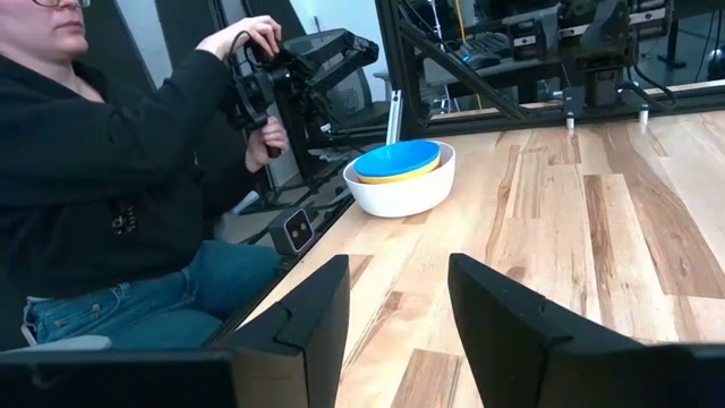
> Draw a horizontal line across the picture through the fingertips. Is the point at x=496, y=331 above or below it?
Below
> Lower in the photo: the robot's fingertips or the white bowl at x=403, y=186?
The robot's fingertips
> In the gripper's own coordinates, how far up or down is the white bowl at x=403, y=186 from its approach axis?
8.7 cm down
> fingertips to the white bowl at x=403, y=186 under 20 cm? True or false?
False
